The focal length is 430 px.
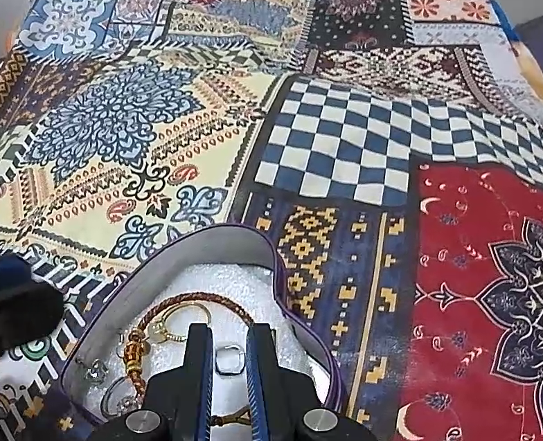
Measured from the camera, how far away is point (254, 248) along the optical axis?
175mm

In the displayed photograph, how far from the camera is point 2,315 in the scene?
0.334 feet

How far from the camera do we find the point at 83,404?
13.3cm

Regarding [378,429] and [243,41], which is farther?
[243,41]

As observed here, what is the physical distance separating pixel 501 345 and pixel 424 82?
353 millimetres

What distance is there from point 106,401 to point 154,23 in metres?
0.482

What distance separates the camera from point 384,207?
21.8 cm

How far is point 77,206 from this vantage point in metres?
0.228

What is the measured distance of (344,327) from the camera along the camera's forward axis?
17.3cm

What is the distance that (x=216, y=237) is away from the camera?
18.1cm

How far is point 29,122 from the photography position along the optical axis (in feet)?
1.319

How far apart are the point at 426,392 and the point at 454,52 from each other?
0.455 metres

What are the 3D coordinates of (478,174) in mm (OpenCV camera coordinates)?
(125, -28, 235)

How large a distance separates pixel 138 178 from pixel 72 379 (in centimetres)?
13.3

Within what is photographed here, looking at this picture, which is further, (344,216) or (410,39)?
(410,39)

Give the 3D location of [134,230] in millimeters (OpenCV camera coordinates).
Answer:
(-73, 5, 222)

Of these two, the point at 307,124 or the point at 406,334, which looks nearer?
the point at 406,334
